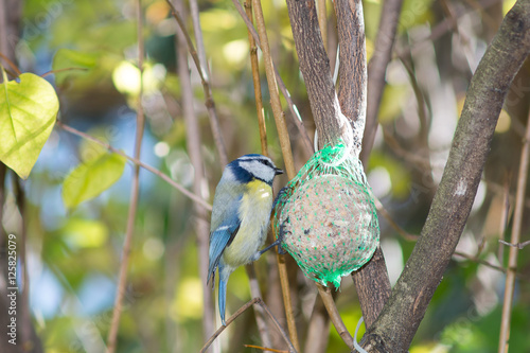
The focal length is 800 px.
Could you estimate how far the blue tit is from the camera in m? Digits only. 0.574
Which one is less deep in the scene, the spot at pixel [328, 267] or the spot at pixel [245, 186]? spot at pixel [328, 267]
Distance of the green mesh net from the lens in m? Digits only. 0.467
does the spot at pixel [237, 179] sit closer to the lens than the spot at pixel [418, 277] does no
